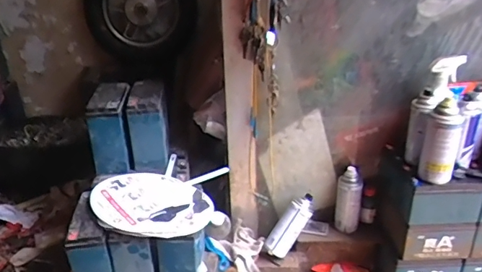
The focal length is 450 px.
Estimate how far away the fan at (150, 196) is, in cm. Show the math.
Edges: (89, 203), (213, 203)
True size ≈ 27.9 cm
Size in the image = 213 - 89 = 124 px
Depth = focal length × true size / size in the image = 450 × 27.9 / 124 = 101.2 cm
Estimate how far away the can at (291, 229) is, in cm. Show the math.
Edges: (310, 194), (271, 255)
True size ≈ 18.4 cm
Size in the image = √((310 - 271)² + (255 - 194)²) = 72 px
Depth = focal length × true size / size in the image = 450 × 18.4 / 72 = 115.0 cm
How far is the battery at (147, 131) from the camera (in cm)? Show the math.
Edges: (143, 80), (151, 171)
True size ≈ 23.0 cm
Size in the image = √((151 - 143)² + (171 - 80)²) = 91 px
Depth = focal length × true size / size in the image = 450 × 23.0 / 91 = 113.7 cm
